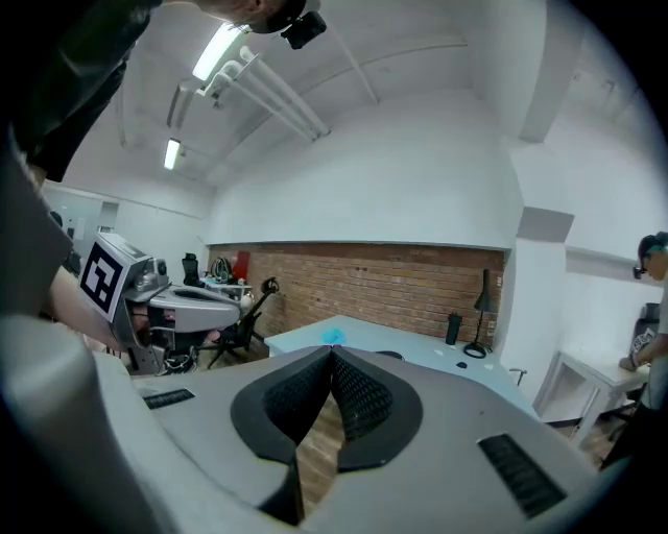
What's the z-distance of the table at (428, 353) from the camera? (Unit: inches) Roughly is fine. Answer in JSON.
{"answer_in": 29}

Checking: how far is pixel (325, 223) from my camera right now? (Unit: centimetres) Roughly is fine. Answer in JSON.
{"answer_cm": 141}

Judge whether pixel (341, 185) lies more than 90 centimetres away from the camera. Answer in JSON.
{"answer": true}

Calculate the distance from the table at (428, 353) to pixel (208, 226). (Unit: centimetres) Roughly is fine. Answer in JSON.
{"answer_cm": 485}

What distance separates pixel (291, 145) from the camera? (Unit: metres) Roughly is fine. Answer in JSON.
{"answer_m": 1.82}

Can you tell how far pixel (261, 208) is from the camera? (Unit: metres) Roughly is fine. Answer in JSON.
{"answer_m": 2.00}

